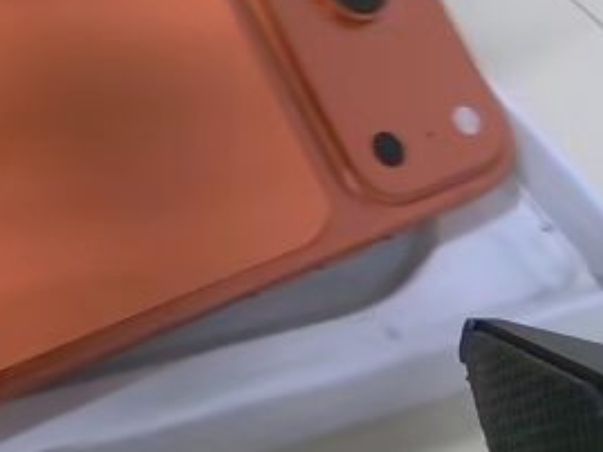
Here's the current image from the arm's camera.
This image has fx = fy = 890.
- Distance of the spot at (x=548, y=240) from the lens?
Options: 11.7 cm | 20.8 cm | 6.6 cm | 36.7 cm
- 20.8 cm
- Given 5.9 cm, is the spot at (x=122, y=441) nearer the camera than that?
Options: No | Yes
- No
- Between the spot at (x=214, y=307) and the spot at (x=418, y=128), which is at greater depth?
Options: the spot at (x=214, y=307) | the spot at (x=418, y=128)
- the spot at (x=418, y=128)
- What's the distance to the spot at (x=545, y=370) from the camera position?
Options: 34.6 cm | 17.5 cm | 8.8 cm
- 8.8 cm
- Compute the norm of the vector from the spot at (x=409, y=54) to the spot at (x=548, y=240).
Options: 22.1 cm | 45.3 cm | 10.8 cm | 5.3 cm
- 5.3 cm
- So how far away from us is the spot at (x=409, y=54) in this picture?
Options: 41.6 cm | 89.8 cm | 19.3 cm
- 19.3 cm
